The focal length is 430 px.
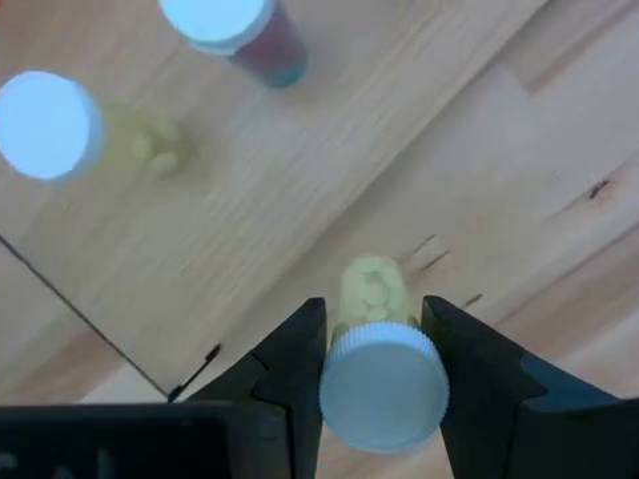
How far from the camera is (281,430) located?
62 millimetres

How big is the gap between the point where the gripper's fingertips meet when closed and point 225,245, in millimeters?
84

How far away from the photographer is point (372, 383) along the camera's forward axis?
83 mm

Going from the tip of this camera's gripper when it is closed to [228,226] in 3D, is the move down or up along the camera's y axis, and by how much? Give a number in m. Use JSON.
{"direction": "up", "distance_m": 0.025}

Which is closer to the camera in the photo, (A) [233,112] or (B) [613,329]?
(A) [233,112]

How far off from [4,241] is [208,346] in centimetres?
10.0

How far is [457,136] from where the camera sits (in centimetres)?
19.8

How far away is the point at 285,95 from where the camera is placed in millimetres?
162

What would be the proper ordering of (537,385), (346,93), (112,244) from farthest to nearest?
(112,244) > (346,93) > (537,385)

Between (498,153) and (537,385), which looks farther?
(498,153)

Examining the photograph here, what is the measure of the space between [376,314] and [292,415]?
35 mm

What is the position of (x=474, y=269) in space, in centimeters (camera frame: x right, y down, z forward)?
(7.5, 1.4, 20.5)

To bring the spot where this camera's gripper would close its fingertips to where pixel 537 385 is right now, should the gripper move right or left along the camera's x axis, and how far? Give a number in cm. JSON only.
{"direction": "right", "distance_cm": 1.9}

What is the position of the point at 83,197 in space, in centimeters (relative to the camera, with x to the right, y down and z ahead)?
(-9.7, -1.7, 17.9)

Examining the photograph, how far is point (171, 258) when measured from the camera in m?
0.177

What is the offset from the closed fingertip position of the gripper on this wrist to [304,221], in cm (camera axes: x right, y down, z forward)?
(-1.9, -2.7, 5.9)

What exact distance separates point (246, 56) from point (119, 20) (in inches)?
3.32

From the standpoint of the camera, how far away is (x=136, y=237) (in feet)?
0.583

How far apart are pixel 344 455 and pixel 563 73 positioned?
0.706ft

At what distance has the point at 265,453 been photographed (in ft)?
0.180

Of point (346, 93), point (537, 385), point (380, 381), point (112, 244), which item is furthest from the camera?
point (112, 244)

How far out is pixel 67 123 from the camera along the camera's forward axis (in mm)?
110

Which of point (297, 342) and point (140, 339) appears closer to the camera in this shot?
point (297, 342)

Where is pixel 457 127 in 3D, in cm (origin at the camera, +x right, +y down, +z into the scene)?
(6.4, -5.2, 19.8)

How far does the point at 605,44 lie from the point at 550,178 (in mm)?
61

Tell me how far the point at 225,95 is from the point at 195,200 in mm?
42

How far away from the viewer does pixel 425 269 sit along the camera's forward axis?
0.208 metres
